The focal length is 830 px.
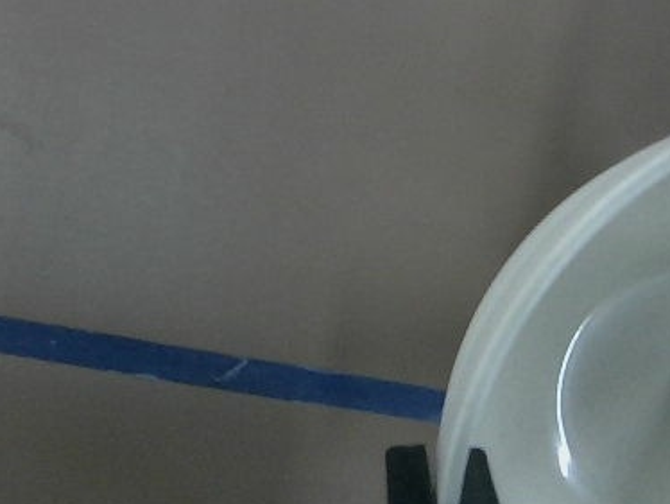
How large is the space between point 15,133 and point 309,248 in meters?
0.09

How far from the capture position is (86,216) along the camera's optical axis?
0.792ft

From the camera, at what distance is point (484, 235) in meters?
0.25

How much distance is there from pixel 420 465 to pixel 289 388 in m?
0.10

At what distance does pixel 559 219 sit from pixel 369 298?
0.08m

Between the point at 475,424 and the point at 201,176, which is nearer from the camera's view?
the point at 475,424

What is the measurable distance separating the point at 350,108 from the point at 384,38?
0.075 ft

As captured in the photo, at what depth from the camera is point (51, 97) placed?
237 mm

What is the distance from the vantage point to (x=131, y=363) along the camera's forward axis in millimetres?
246

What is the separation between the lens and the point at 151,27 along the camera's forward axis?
9.30 inches

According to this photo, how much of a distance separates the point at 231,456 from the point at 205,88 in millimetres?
109

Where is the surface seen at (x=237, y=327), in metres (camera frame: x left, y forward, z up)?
(0.029, 0.248, -0.022)

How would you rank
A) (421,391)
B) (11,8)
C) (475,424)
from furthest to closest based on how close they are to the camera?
(421,391) → (11,8) → (475,424)

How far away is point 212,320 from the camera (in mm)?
248

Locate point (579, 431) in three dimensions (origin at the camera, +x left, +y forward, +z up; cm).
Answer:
(-6.1, 20.8, -4.5)

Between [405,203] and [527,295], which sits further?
[405,203]

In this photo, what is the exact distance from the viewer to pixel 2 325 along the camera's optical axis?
0.24 meters

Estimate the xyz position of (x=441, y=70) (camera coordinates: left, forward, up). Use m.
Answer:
(-0.032, 0.244, 0.054)

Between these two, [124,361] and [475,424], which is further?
[124,361]

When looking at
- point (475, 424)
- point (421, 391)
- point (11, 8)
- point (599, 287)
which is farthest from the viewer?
point (421, 391)

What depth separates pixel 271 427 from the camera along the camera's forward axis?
0.25 metres

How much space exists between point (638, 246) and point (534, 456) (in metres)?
0.06

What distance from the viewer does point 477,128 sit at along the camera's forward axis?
0.25 meters
